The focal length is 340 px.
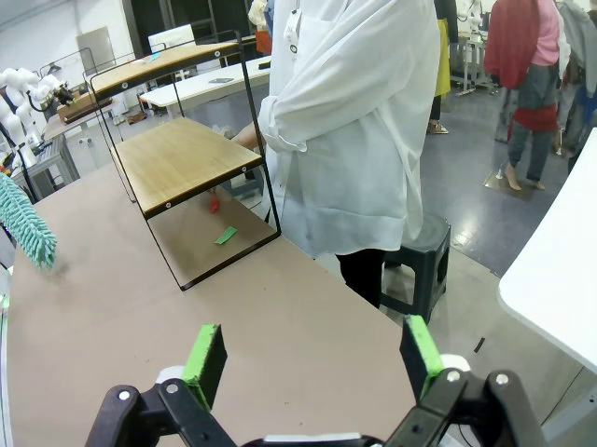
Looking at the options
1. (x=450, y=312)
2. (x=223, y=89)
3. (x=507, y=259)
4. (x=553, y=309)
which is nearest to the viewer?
(x=553, y=309)

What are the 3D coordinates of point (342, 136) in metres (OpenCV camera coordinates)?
(0.075, -0.166, 0.561)

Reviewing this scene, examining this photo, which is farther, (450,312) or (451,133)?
(451,133)

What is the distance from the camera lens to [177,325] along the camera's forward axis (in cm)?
47.8

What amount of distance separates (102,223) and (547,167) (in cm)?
300.7

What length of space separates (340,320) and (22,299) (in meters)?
0.683

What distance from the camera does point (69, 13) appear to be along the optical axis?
3.603m

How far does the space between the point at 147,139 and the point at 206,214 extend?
22.6cm

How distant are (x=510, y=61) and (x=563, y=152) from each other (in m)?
1.470

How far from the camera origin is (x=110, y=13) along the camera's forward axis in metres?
4.127

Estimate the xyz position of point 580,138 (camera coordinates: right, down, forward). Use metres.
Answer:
(2.551, -0.853, 2.188)

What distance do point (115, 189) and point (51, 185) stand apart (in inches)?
66.29

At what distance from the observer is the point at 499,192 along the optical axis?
205.9 cm

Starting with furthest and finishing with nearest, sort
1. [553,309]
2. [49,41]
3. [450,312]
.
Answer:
[49,41], [450,312], [553,309]

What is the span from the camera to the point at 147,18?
4681 millimetres

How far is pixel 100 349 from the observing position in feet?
1.475

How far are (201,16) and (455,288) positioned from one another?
654.4 centimetres

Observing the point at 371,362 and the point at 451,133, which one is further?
the point at 451,133

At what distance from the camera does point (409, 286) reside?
4.905ft

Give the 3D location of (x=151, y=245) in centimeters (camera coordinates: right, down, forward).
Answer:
(-30.6, 2.7, 64.9)

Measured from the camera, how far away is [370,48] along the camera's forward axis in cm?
41.7

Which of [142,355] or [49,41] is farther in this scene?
[49,41]

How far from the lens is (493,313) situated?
130.9 centimetres
